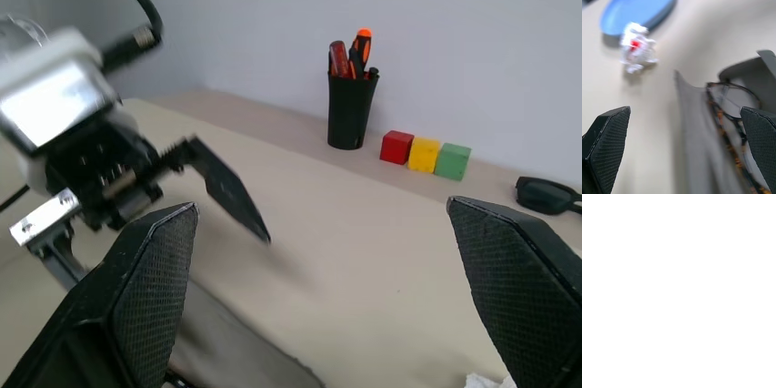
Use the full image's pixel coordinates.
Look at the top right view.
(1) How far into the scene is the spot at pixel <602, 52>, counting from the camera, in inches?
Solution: 13.1 inches
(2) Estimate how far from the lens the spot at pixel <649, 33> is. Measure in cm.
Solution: 29.6 centimetres
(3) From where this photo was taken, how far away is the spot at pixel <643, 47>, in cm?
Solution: 24.1 centimetres
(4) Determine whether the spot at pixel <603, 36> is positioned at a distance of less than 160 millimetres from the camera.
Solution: No
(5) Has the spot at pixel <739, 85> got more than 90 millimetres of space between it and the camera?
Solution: Yes
